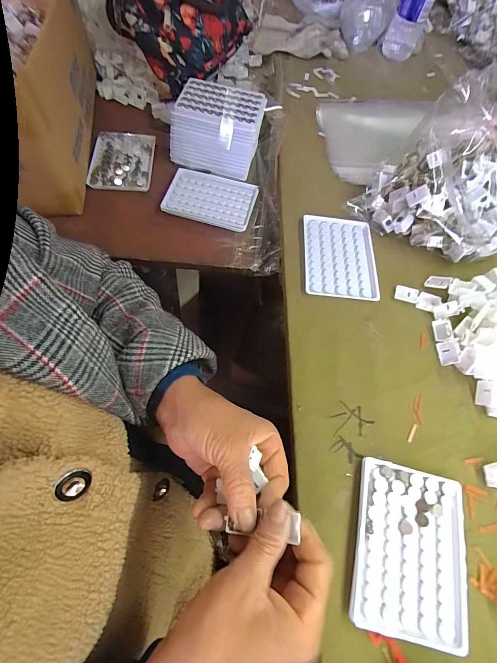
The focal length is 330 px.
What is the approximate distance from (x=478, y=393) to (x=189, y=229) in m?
0.425

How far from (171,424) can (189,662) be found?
14.7cm

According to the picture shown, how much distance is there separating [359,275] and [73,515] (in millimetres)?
384

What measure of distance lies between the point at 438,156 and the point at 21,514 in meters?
0.566

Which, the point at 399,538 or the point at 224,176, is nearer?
the point at 399,538

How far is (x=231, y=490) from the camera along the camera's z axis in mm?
237

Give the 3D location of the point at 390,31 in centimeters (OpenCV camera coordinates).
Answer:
(28.8, -60.6, 67.3)

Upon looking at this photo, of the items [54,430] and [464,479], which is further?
[464,479]

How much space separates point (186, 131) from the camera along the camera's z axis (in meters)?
0.503

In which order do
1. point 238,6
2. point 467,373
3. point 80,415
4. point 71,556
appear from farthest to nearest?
point 238,6 → point 467,373 → point 80,415 → point 71,556

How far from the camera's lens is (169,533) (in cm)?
34.3

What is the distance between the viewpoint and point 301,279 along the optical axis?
0.417 metres

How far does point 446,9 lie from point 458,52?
176 millimetres

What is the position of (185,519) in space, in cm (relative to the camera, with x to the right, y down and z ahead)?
(-6.9, 20.8, 36.9)

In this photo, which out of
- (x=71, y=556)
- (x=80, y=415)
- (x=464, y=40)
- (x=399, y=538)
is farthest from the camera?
(x=464, y=40)

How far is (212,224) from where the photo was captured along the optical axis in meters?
0.498

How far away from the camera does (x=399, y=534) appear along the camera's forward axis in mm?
299

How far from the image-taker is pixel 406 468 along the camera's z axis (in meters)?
0.321

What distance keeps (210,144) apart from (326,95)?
26.0 centimetres

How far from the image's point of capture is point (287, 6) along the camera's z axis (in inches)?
30.60

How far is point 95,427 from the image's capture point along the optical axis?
0.258 metres

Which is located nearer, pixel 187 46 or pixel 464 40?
pixel 187 46

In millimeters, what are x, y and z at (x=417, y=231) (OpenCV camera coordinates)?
(226, -134, 445)
